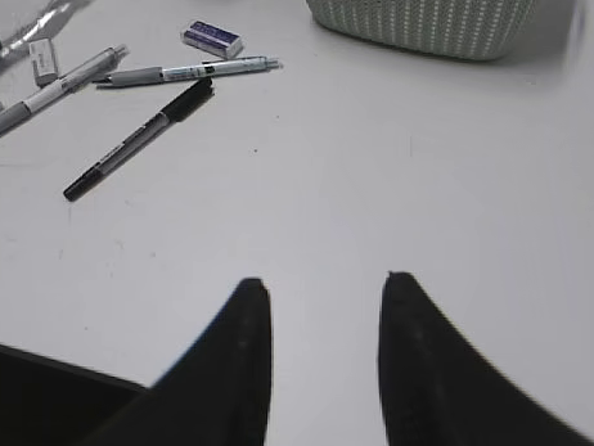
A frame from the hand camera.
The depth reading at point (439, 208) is 0.407 m.
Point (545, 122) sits 0.442 m from the camera.
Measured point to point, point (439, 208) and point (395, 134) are 0.072 m apart.
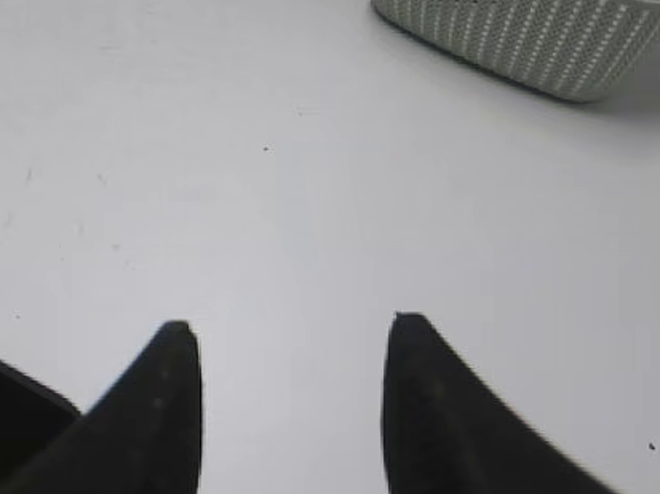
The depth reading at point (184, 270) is 0.394 m.
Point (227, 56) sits 0.486 m from the camera.
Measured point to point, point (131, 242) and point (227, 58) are 0.149 m apart.
